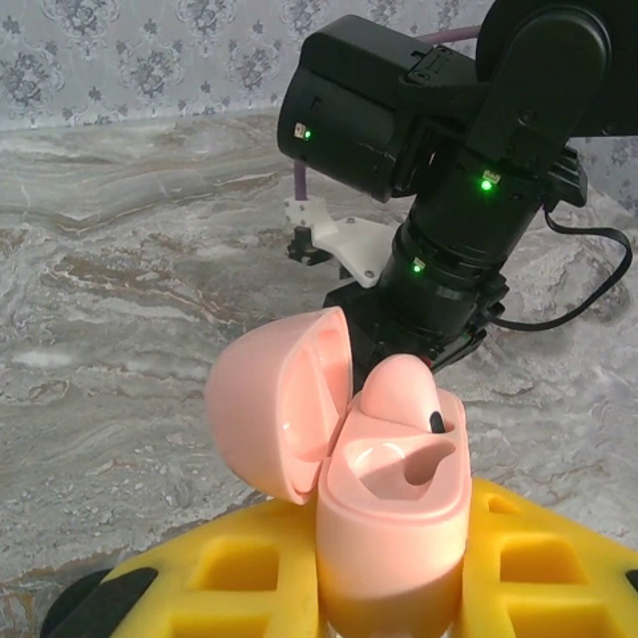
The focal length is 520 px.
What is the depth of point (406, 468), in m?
0.077
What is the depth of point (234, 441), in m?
0.067
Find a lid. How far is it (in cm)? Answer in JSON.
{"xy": [278, 386], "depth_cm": 6.3}
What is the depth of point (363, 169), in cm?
23.8
